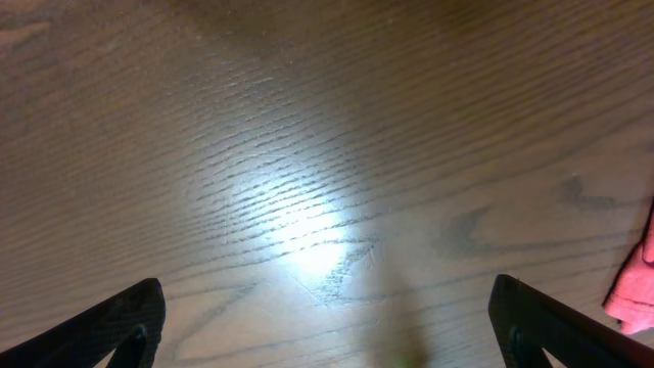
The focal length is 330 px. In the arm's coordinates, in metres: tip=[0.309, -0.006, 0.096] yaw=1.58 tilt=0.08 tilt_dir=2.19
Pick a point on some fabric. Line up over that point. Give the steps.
Fabric: at (629, 301)
Going straight down, the gripper lands at: (313, 173)
Gap right in the image ≈ 0.231 m
Gap up in the image ≈ -0.100 m
Image right, in the arm's axes = (cos(yaw), sin(yaw)) = (cos(1.58), sin(1.58)) = (-0.009, 1.000)
Image up, in the arm's axes = (-sin(yaw), cos(yaw)) = (-1.000, -0.009)
Move = gap right · image right + gap up · image up = 0.231 · (-0.009, 1.000) + (-0.100) · (-1.000, -0.009) = (0.098, 0.232) m
Goal = tip + move = (0.309, -0.006) + (0.098, 0.232) = (0.407, 0.226) m
Distance to move = √(0.098² + 0.232²) = 0.252 m
Lined up before the move (within 0.02 m)? 0.252 ≥ 0.02, so no
